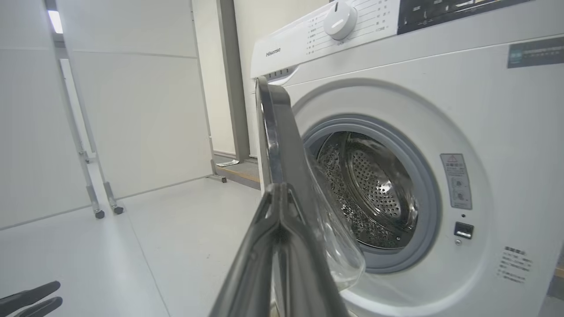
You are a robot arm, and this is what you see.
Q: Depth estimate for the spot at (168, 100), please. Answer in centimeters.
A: 176.5
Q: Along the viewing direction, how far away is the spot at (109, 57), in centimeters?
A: 147.6
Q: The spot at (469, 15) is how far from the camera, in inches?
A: 10.1
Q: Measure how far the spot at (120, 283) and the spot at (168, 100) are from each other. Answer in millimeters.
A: 1348
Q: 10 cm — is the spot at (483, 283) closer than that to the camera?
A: nope
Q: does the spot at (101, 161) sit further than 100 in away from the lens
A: nope
